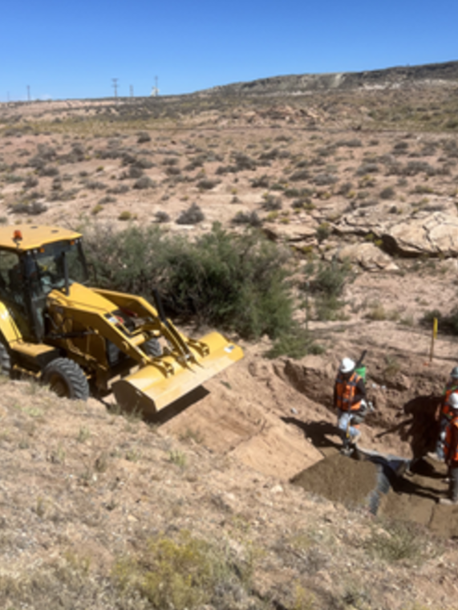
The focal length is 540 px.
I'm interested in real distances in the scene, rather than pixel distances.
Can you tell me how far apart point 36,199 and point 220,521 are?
2175 centimetres

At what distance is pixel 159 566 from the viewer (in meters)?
4.17

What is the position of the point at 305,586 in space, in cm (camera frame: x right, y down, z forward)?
(63, 230, 454)

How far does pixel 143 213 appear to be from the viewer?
21.3 meters

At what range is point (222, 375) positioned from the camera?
10010 millimetres

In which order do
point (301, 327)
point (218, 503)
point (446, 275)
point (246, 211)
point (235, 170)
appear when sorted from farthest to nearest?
point (235, 170) → point (246, 211) → point (446, 275) → point (301, 327) → point (218, 503)

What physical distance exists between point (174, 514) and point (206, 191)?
68.2 feet

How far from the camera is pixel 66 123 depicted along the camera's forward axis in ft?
197

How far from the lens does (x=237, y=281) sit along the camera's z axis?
11621mm

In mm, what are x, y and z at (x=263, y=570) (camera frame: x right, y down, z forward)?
(295, 2249, 4711)

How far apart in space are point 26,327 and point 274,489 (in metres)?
4.49

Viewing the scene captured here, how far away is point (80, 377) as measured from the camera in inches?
305

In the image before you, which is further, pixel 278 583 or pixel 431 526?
pixel 431 526

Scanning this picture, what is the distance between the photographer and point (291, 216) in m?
19.7

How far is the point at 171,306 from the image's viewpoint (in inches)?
481

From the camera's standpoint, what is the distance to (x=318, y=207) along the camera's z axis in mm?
20967

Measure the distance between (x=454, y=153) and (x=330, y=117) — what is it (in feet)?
88.6

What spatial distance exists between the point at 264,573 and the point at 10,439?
3.21 metres

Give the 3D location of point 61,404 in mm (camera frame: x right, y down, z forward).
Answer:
(-2283, 1341, 7448)

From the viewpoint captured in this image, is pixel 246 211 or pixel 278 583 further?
pixel 246 211

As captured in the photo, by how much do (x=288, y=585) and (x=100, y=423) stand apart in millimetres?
3437

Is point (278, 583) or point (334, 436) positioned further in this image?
point (334, 436)

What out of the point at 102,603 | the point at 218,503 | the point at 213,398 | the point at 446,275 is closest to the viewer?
the point at 102,603
